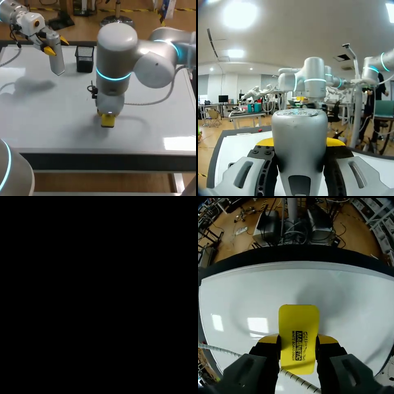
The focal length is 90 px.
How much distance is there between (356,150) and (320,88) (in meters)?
0.367

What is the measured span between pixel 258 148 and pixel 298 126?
53mm

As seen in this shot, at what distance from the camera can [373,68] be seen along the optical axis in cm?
36.5

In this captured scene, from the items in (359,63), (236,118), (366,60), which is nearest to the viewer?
(366,60)

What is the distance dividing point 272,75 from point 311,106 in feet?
17.538

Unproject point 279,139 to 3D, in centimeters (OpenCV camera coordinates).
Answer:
(-1.4, 3.4, 6.4)

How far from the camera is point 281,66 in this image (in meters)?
4.239

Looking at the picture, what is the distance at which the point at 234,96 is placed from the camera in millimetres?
3913

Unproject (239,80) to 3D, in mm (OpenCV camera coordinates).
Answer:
(-3245, -1003, 4076)

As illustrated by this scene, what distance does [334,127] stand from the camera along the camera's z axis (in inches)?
100.08

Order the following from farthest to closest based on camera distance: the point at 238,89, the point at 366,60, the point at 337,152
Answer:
1. the point at 238,89
2. the point at 366,60
3. the point at 337,152

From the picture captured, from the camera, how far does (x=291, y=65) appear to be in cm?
412.7

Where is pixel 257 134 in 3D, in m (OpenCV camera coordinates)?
(-0.289, 0.265, 0.561)

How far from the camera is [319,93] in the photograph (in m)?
0.348

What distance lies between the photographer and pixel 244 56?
2.714m

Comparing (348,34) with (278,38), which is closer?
(348,34)

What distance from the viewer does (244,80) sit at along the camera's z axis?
4291 millimetres

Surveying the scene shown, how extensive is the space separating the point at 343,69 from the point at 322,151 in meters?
5.082

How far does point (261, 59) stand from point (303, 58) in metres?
1.827

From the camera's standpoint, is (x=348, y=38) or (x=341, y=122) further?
(x=341, y=122)

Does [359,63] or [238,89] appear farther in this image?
[238,89]

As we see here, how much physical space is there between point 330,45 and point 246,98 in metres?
2.697

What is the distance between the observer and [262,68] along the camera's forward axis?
414.2 centimetres
